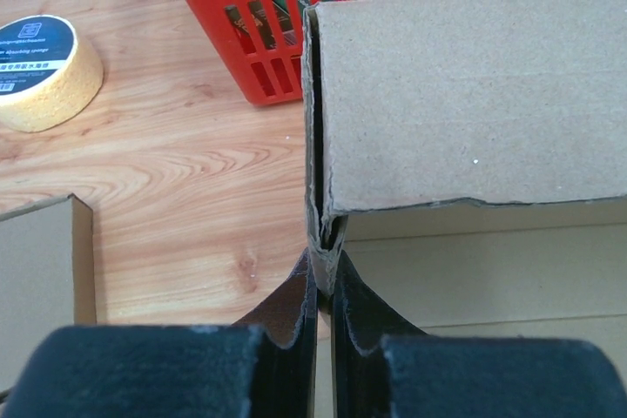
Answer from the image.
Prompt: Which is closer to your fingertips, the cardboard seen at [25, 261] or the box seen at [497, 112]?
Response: The box

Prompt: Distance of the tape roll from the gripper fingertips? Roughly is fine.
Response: 336 millimetres

